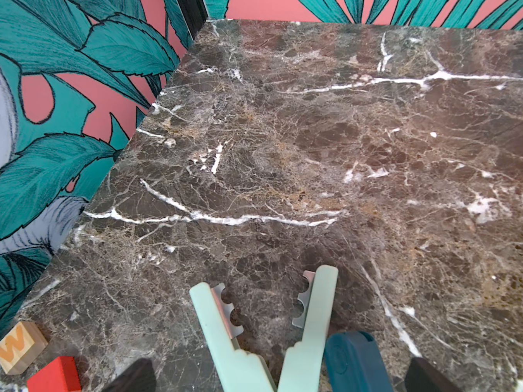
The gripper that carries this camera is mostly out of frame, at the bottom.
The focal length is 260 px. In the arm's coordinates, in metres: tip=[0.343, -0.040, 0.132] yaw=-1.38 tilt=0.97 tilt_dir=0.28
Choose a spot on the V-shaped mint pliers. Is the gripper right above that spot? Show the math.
V-shaped mint pliers: at (261, 372)
Where the gripper would land: (295, 371)
Offset right in the picture: about -0.022 m
Offset up in the picture: about 0.000 m
Picture right, in the arm's axes = (cos(yaw), sin(yaw)) = (cos(-1.38), sin(-1.38)) = (0.190, -0.982)
Picture up, in the arm's axes = (-sin(yaw), cos(yaw)) = (0.982, 0.190)
Move = offset right * picture right + offset up * picture up = -0.022 * (0.190, -0.982) + 0.000 * (0.982, 0.190) = (-0.004, 0.022) m
Goal = tip + move = (0.343, -0.040) + (-0.004, 0.022) = (0.339, -0.018) m
Distance to move = sqrt((-0.004)^2 + 0.022^2) = 0.022 m
Lined up (within 0.02 m)? 0.022 >= 0.02, so no
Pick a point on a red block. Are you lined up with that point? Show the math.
Red block: at (52, 384)
Where the gripper would land: (295, 371)
Offset right in the picture: about -0.194 m
Offset up in the picture: about -0.008 m
Picture right, in the arm's axes = (cos(yaw), sin(yaw)) = (cos(-1.38), sin(-1.38)) = (0.190, -0.982)
Picture up, in the arm's axes = (-sin(yaw), cos(yaw)) = (0.982, 0.190)
Move = offset right * picture right + offset up * picture up = -0.194 * (0.190, -0.982) + (-0.008) * (0.982, 0.190) = (-0.045, 0.189) m
Goal = tip + move = (0.343, -0.040) + (-0.045, 0.189) = (0.298, 0.149) m
Distance to move = sqrt((-0.045)^2 + 0.189^2) = 0.194 m
Lined up (within 0.02 m)? 0.194 >= 0.02, so no
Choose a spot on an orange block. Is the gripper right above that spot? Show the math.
Orange block: at (19, 347)
Where the gripper would land: (295, 371)
Offset right in the picture: about -0.239 m
Offset up in the picture: about 0.017 m
Picture right, in the arm's axes = (cos(yaw), sin(yaw)) = (cos(-1.38), sin(-1.38)) = (0.190, -0.982)
Picture up, in the arm's axes = (-sin(yaw), cos(yaw)) = (0.982, 0.190)
Move = offset right * picture right + offset up * picture up = -0.239 * (0.190, -0.982) + 0.017 * (0.982, 0.190) = (-0.029, 0.238) m
Goal = tip + move = (0.343, -0.040) + (-0.029, 0.238) = (0.314, 0.198) m
Distance to move = sqrt((-0.029)^2 + 0.238^2) = 0.240 m
Lined up (within 0.02 m)? 0.240 >= 0.02, so no
